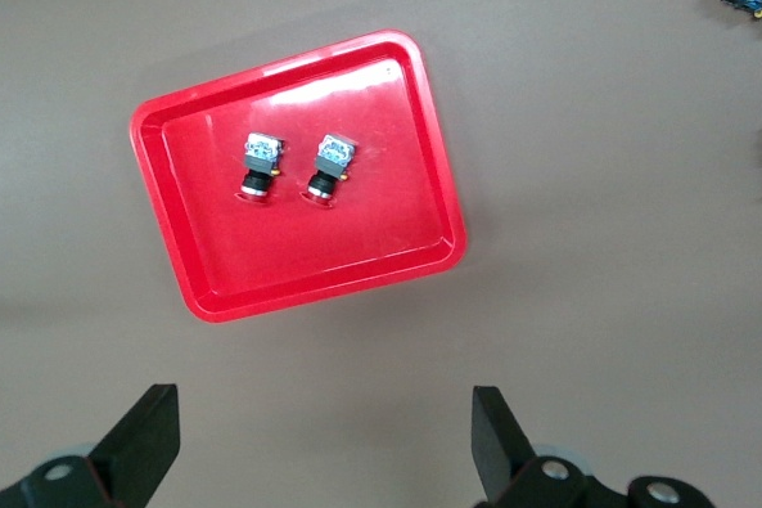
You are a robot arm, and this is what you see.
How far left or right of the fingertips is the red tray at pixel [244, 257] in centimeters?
Left by 12.7 centimeters

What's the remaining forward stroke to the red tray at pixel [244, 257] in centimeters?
Approximately 43.0 centimeters

